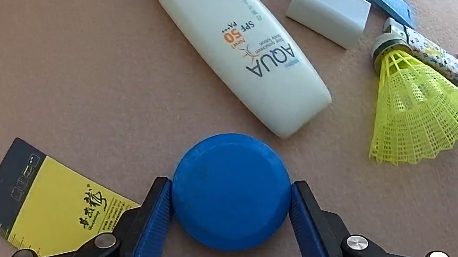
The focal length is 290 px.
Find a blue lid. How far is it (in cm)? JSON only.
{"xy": [230, 186], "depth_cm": 11.1}
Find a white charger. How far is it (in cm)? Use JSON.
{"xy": [323, 5], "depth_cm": 15.7}
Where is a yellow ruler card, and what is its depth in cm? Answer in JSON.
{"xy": [41, 205], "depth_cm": 11.1}
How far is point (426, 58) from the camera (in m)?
0.176
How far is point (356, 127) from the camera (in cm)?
15.3
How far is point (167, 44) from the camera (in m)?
0.157
